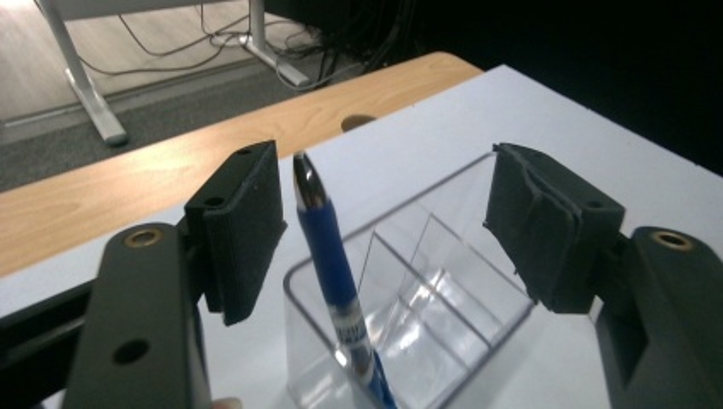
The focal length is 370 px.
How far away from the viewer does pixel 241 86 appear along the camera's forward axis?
156.9 cm

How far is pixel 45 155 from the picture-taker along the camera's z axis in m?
1.14

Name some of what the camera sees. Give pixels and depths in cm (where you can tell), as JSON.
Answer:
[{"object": "blue pen", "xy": [328, 247], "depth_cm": 11.5}, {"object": "clear plastic organizer", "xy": [444, 316]}]

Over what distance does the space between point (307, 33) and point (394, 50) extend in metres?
0.74

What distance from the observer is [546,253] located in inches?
3.40

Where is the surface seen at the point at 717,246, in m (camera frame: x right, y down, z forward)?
(0.304, 0.036, 0.315)

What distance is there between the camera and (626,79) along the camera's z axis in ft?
2.85

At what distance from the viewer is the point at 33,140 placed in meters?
1.17

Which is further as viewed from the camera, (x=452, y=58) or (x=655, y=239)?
(x=452, y=58)

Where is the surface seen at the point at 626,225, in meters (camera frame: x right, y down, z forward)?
(0.228, 0.018, 0.316)

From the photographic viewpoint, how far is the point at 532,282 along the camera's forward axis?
9.3cm

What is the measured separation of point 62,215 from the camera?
0.27m

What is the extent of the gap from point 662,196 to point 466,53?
40.43 inches

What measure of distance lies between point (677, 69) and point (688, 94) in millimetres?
59

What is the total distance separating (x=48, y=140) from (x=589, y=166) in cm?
149.5

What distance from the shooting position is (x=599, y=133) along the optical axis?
0.42 meters

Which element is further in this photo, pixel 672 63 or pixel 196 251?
pixel 672 63

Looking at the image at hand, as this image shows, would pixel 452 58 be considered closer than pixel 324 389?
No
